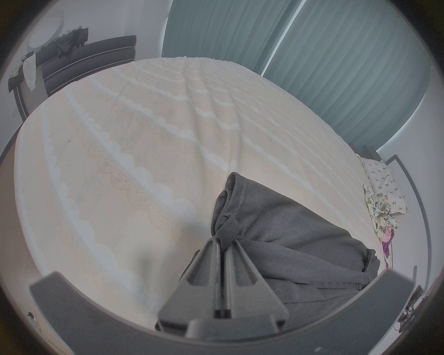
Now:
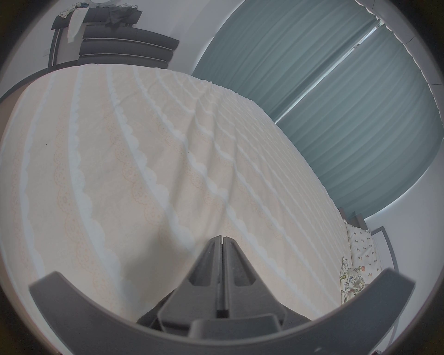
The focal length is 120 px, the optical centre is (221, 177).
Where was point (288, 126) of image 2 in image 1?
[274, 76]
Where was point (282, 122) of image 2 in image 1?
[268, 73]
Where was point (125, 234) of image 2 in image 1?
[168, 168]
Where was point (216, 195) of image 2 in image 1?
[229, 131]
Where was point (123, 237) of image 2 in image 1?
[168, 171]
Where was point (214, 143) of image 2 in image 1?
[212, 98]
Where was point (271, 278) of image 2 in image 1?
[299, 190]
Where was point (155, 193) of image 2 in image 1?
[182, 137]
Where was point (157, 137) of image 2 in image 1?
[164, 104]
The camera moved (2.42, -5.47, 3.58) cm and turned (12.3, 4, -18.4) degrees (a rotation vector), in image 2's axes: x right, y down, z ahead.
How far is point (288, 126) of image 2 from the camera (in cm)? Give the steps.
Same point in image 1: (274, 76)
Lens distortion: too large to triangulate
Estimated depth ≈ 120.8 cm
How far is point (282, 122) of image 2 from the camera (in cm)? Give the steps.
Same point in image 1: (268, 73)
Lens distortion: too large to triangulate
Estimated depth ≈ 122.3 cm
